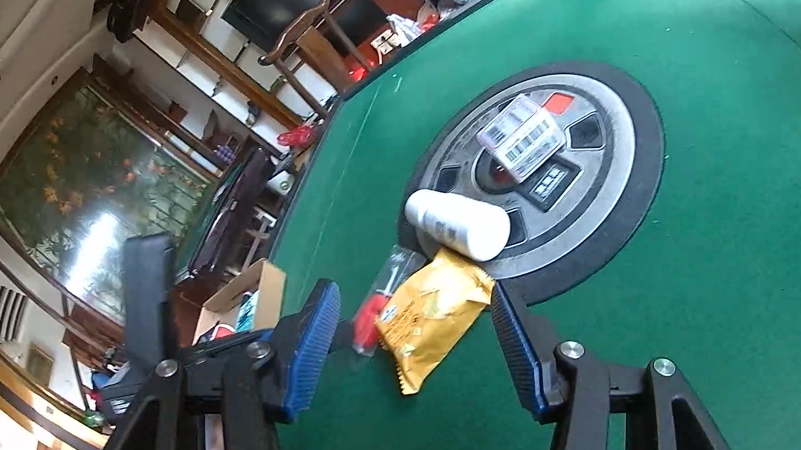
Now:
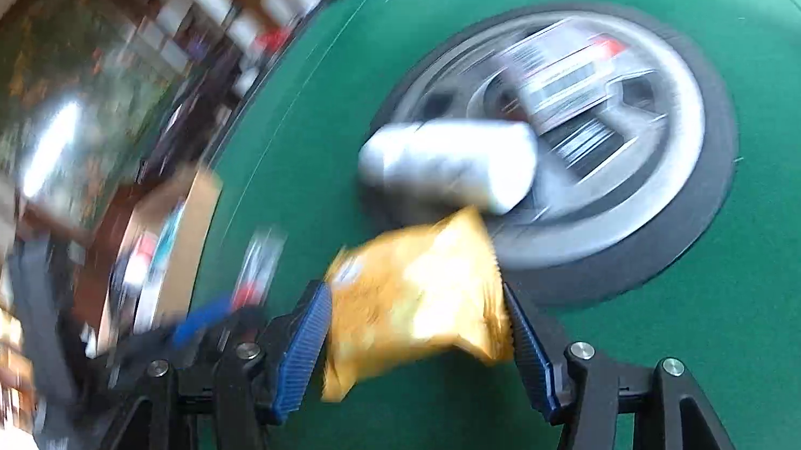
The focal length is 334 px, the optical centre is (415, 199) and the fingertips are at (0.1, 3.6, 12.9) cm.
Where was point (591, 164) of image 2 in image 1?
[555, 196]
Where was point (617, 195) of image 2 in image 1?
[576, 212]
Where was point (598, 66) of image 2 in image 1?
[550, 122]
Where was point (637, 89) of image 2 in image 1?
[583, 130]
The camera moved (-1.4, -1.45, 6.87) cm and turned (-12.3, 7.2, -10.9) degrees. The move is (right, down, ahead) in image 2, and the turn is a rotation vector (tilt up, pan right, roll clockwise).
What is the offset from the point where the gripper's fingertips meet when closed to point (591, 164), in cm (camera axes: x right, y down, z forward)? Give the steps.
Same point in image 1: (555, 196)
Lens distortion: too large to triangulate
Depth ≈ 13.7 cm
Right of the camera ≈ 8.1 cm
Down from the camera ≈ -1.6 cm
From the fingertips = (right, down, depth) - fingertips = (8.1, -1.6, 13.7) - (0.1, 3.6, 12.9) = (8.0, -5.2, 0.8) cm
Is that point where the fingertips would close? no
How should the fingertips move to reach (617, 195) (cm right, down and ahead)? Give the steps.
Same point in image 1: (576, 212)
Lens distortion: too large to triangulate
Depth ≈ 12.4 cm
Right of the camera ≈ 8.7 cm
Down from the camera ≈ -0.2 cm
From the fingertips = (right, down, depth) - fingertips = (8.7, -0.2, 12.4) - (0.1, 3.6, 12.9) = (8.6, -3.8, -0.5) cm
Is that point where the fingertips would close? no
